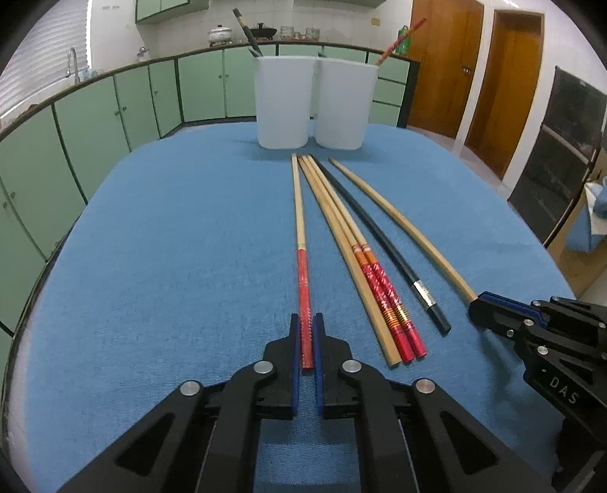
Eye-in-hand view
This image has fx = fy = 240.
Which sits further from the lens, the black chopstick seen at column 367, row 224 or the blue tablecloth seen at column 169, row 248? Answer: The black chopstick
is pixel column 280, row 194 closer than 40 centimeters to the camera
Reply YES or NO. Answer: YES
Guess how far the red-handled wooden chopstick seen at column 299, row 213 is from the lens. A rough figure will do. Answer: 19 centimeters
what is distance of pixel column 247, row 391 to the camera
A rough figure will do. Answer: 6 centimeters
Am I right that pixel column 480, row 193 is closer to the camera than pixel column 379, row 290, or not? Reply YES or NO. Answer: NO
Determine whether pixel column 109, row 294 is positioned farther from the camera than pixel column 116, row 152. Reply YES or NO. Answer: NO
